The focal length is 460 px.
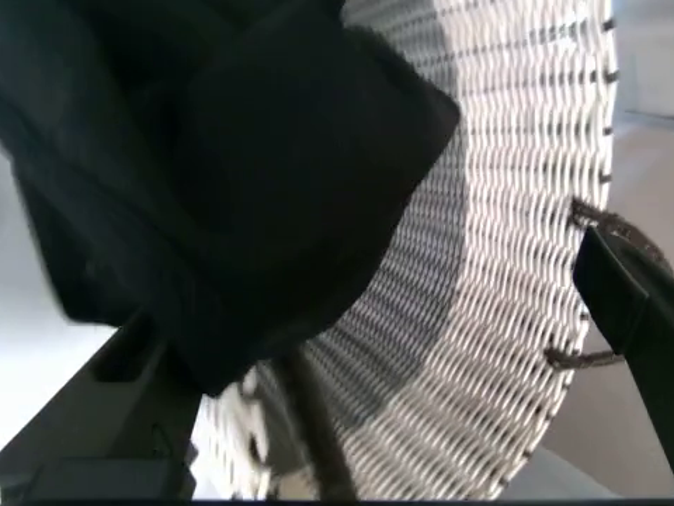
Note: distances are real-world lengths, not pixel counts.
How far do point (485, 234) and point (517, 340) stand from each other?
98 millimetres

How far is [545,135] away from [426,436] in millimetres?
287

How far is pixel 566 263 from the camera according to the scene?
12.84 inches

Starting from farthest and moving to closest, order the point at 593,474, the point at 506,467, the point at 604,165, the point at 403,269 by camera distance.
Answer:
the point at 593,474 > the point at 403,269 > the point at 506,467 > the point at 604,165

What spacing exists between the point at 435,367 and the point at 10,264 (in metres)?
0.46

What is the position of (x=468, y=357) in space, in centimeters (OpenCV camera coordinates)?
(12.6, 10.0, 42.1)

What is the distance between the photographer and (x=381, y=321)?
508 mm

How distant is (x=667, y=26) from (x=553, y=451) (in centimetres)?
81.5

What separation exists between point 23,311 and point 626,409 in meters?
0.93

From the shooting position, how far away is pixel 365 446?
0.44 m

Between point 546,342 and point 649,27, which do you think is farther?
point 649,27

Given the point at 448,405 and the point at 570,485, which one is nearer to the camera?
the point at 448,405

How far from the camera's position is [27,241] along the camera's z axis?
0.50m

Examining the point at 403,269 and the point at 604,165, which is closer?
the point at 604,165

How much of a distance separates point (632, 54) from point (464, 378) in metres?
0.83

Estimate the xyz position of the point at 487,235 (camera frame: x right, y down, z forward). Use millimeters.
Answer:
(132, -15, 383)

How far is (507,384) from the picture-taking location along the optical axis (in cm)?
38.6

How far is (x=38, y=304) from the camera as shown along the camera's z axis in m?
0.53

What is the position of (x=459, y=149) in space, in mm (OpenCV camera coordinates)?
(104, -87, 372)

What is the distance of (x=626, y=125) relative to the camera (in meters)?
0.97

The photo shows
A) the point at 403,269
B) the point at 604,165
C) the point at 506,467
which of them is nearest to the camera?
the point at 604,165

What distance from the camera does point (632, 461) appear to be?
72.6 centimetres

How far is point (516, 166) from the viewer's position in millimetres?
338
